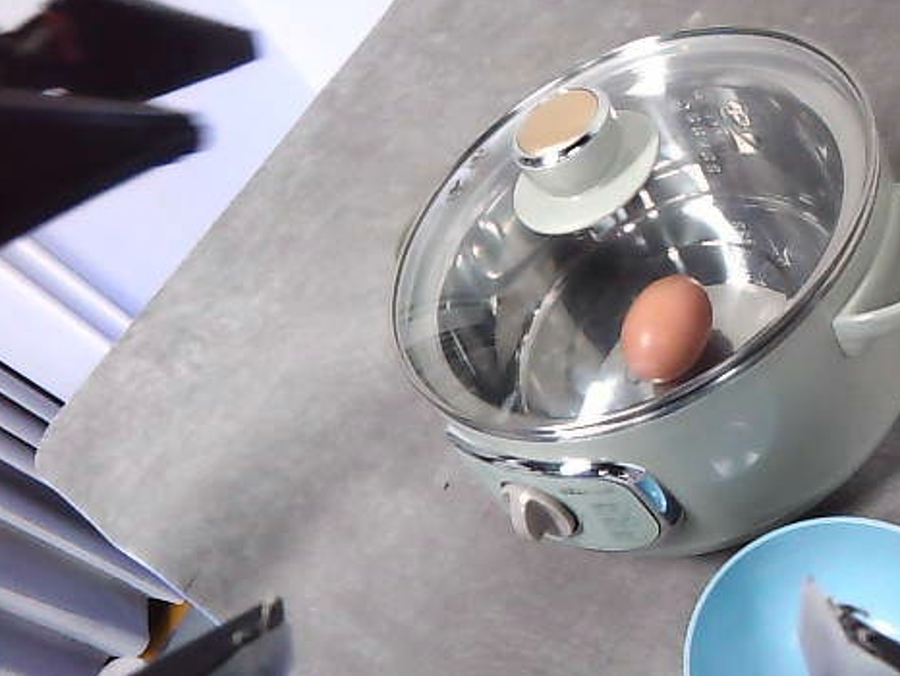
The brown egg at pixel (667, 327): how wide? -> My estimate is 1.7in.
